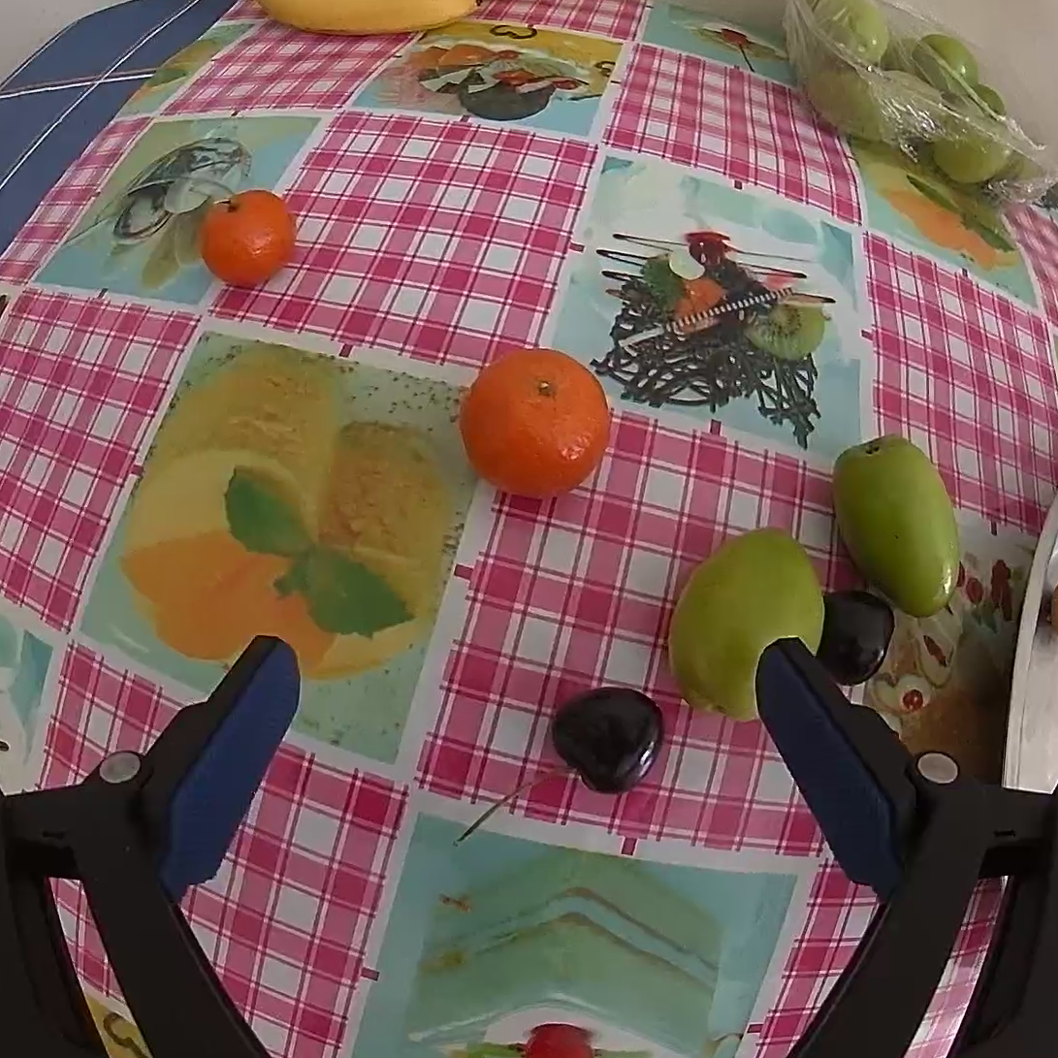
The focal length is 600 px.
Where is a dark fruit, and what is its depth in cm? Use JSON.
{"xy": [610, 734], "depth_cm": 13.2}
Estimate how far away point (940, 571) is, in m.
0.14
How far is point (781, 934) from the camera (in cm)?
12.7
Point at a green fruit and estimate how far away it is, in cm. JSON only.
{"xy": [755, 593], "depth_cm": 13.2}
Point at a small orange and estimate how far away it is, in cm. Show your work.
Location: (534, 423)
Edges: (501, 489), (568, 356)
Size in pixels = sqrt((568 - 501)^2 + (489 - 356)^2) = 149 px
Actual size ≈ 3.9 cm
Depth = focal length * actual size / size in pixels = 600 * 3.9 / 149 = 15.7 cm
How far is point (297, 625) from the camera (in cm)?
15.7
